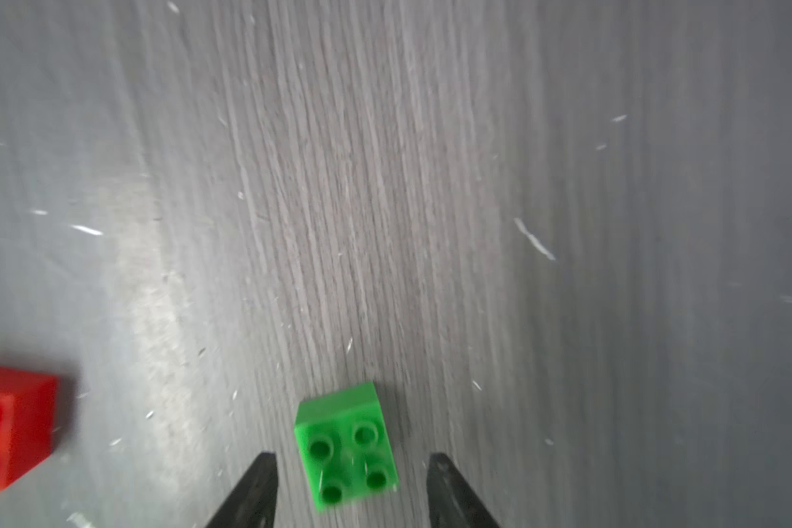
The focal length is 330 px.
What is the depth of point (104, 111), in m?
0.12
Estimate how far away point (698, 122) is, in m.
0.13
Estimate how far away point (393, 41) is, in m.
0.12
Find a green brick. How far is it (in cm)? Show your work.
Location: (340, 429)
Edges: (302, 459), (386, 434)
Apparent size = sqrt((386 - 302)**2 + (459 - 434)**2) = 88 px
Real size ~ 3.0 cm
Depth = focal length * real size / apparent size = 330 * 3.0 / 88 = 11.2 cm
